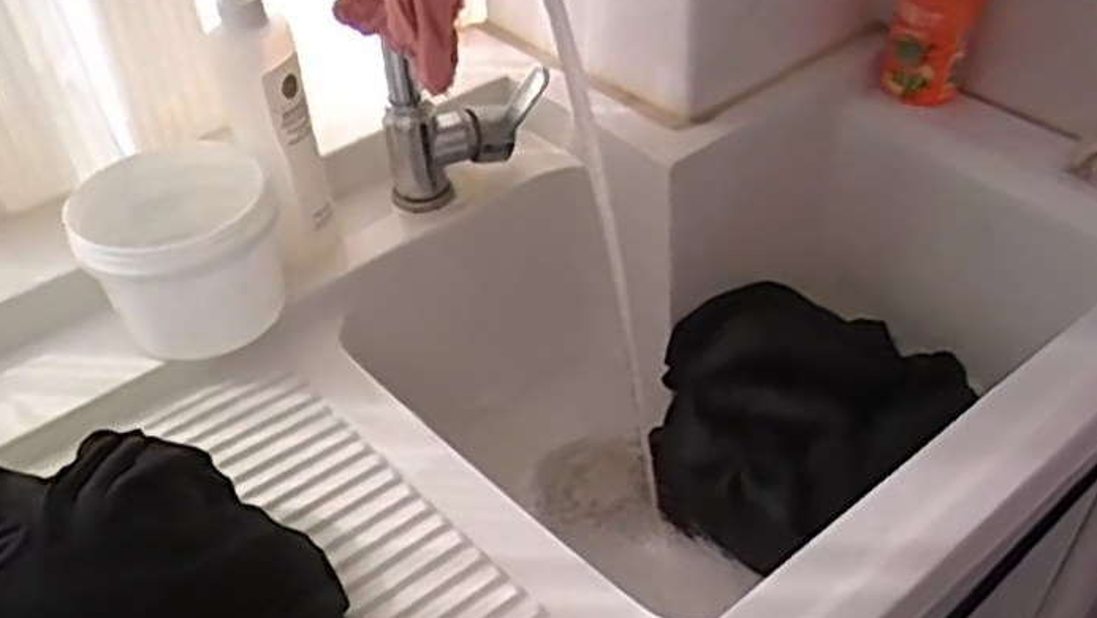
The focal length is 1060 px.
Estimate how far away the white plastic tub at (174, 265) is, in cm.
71.2
